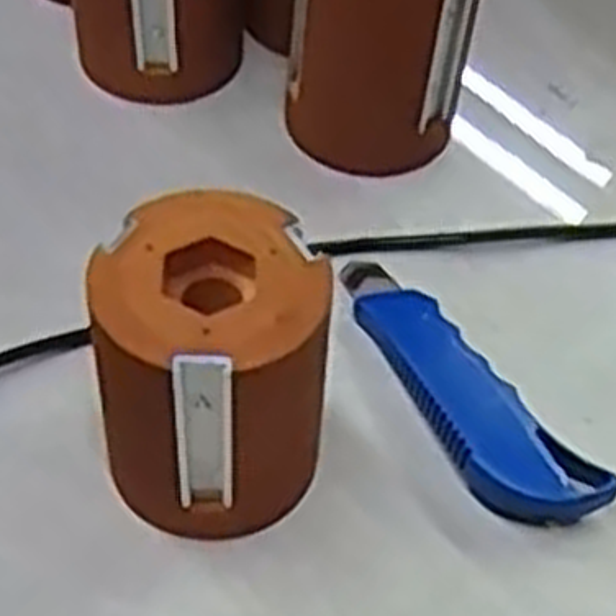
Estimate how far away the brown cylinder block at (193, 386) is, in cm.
46.3
